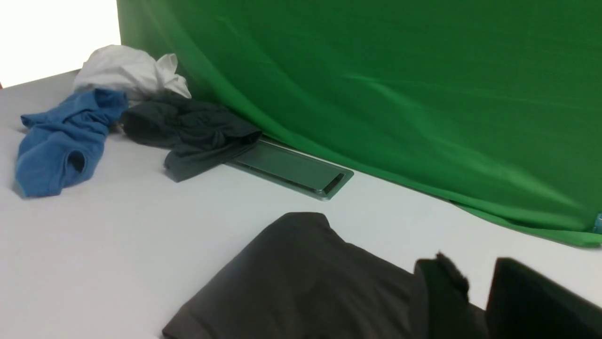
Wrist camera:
Find the real distance, not the image one, between the point at (84, 186) and the point at (510, 79).
1: 35.8 cm
2: 67.9 cm
-> 2
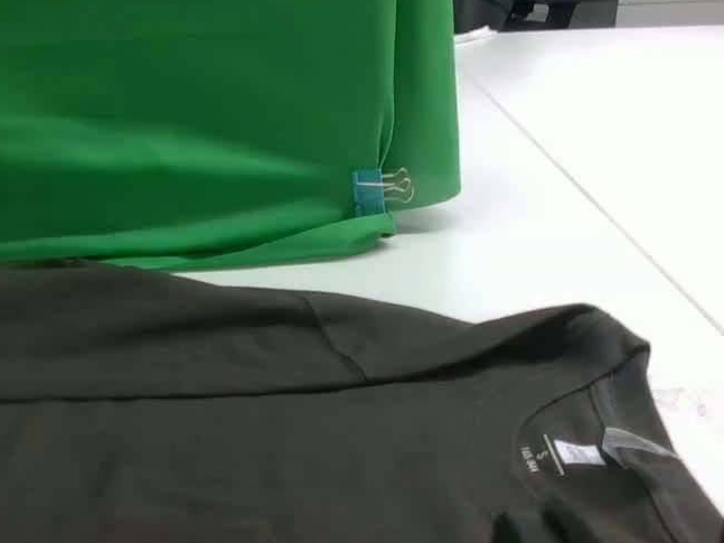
Find the real distance, not the image one, between the point at (590, 52) and the point at (193, 331).
1: 150.5 cm
2: 80.7 cm
3: 43.3 cm
-> 2
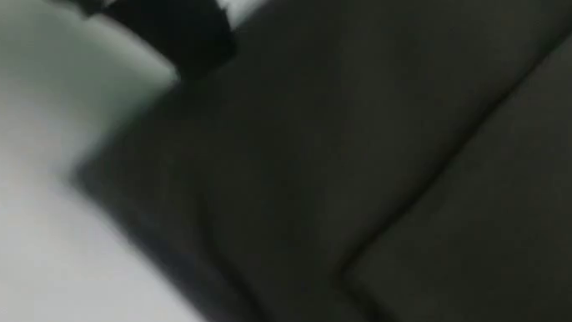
Find the real distance, not the image one, between the point at (42, 70) and the point at (549, 238).
1: 45.4 cm
2: 25.1 cm
-> 2
